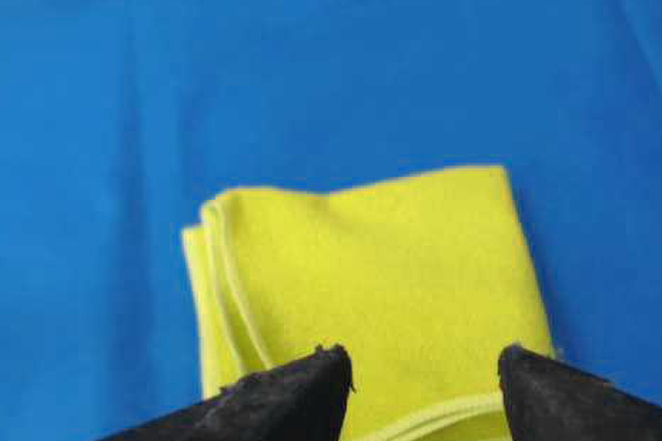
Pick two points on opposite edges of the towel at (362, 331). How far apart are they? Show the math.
Actual size ≈ 15.0 cm
Edge pixels: (200, 353), (545, 308)
Size in the image = sqrt((545 - 200)^2 + (353 - 308)^2) = 348 px
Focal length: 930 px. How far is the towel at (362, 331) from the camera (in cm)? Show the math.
Depth = focal length * actual size / size in the image = 930 * 15.0 / 348 = 40.1 cm
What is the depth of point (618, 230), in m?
0.45
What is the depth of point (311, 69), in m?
0.52
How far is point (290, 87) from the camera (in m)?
0.51
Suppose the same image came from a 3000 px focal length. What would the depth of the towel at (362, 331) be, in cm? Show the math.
Depth = focal length * actual size / size in the image = 3000 * 15.0 / 348 = 129.3 cm
